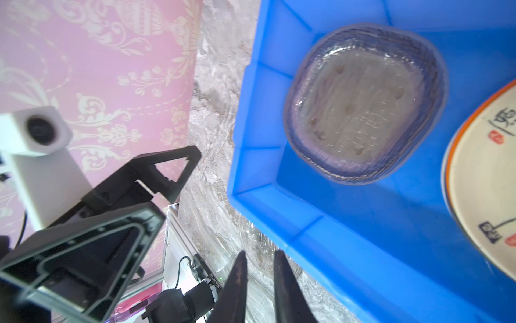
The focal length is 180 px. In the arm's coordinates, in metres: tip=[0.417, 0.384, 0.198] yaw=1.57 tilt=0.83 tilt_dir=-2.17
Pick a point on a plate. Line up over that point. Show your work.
Plate: at (470, 178)
Spot straight below the gripper: (354, 198)
Offset right in the image: about 0.091 m
Offset up in the image: about 0.036 m
Image right, in the arm's axes = (cos(yaw), sin(yaw)) = (cos(1.57), sin(1.57)) = (0.001, 1.000)
Image up, in the arm's axes = (-sin(yaw), cos(yaw)) = (-1.000, 0.001)
Move = offset right * image right + offset up * image up = 0.091 * (0.001, 1.000) + 0.036 * (-1.000, 0.001) = (-0.036, 0.091) m
Target = tip + move = (0.417, 0.384) + (-0.036, 0.091) = (0.381, 0.475) m
Length of the move = sqrt((-0.036)^2 + 0.091^2) = 0.098 m
Already lined up (within 0.02 m)? 0.098 >= 0.02, so no
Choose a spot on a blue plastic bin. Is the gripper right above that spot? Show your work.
Blue plastic bin: at (377, 239)
Spot straight below the gripper: (354, 198)
Offset right in the image: about 0.026 m
Offset up in the image: about -0.041 m
Image right, in the arm's axes = (cos(yaw), sin(yaw)) = (cos(1.57), sin(1.57)) = (0.001, 1.000)
Image up, in the arm's axes = (-sin(yaw), cos(yaw)) = (-1.000, 0.001)
Move = offset right * image right + offset up * image up = 0.026 * (0.001, 1.000) + (-0.041) * (-1.000, 0.001) = (0.041, 0.026) m
Target = tip + move = (0.417, 0.384) + (0.041, 0.026) = (0.458, 0.410) m
Length of the move = sqrt(0.041^2 + 0.026^2) = 0.049 m
Lined up (within 0.02 m)? 0.049 >= 0.02, so no
